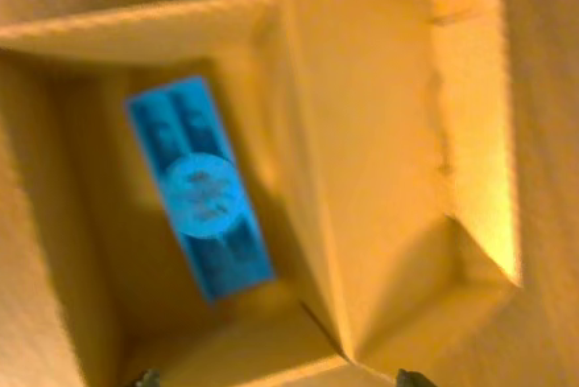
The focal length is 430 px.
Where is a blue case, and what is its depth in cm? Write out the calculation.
Pixel: (173, 112)
Edges: (163, 88), (240, 290)
Size in the image = sqrt((240 - 163)**2 + (290 - 88)**2) = 216 px
Actual size ~ 14.6 cm
Distance from the camera = focal length * actual size / size in the image = 430 * 14.6 / 216 = 29.1 cm
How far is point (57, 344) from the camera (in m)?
0.305
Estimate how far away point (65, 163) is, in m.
0.271
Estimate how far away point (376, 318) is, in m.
0.251
